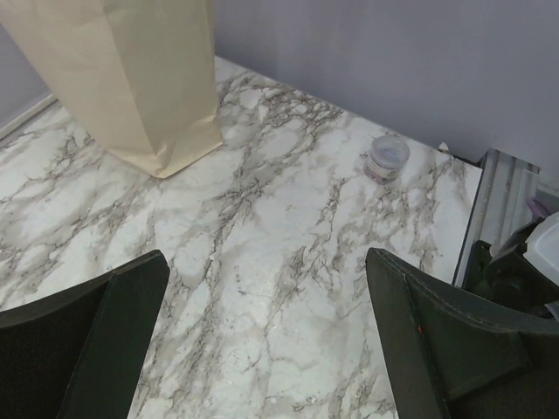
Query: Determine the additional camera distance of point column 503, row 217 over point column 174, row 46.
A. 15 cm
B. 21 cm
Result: A. 15 cm
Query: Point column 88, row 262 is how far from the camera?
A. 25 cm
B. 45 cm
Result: B. 45 cm
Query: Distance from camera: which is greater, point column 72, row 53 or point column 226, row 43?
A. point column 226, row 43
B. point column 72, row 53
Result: A. point column 226, row 43
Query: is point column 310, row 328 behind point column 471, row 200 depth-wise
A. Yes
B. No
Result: B. No
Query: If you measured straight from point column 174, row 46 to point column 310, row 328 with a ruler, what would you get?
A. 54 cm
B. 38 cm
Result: B. 38 cm
